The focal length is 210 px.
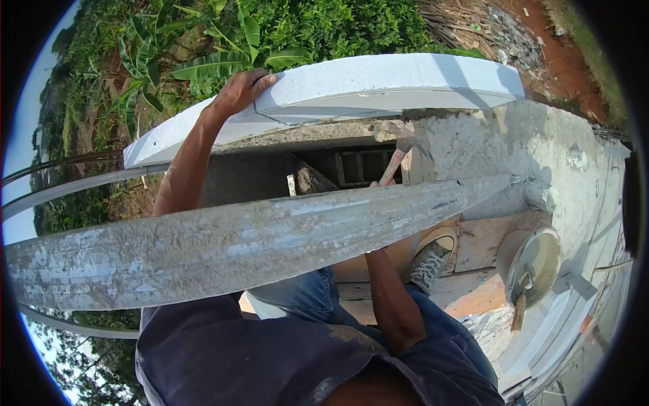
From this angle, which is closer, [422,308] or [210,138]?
[210,138]

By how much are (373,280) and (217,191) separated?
3.618 ft

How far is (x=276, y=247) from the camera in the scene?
76 mm

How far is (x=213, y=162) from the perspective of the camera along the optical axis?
1053mm

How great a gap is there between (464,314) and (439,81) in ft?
2.405

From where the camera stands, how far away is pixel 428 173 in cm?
58.6

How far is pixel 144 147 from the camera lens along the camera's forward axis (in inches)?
17.67

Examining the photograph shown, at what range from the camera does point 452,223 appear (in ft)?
1.615

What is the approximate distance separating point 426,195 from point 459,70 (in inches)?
13.67

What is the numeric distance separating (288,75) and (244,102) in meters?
0.099

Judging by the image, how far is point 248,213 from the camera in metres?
0.075

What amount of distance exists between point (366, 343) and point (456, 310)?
512mm

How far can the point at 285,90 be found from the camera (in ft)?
1.136

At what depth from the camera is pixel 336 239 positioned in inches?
3.53

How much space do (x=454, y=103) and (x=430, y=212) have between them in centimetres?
54.9

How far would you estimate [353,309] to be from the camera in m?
0.641

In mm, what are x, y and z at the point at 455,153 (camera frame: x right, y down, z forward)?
(394, -153, 508)

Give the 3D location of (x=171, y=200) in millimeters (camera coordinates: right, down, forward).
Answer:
(-220, -6, 245)

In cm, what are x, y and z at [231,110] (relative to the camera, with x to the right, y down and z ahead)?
(-16.1, -16.9, 31.7)
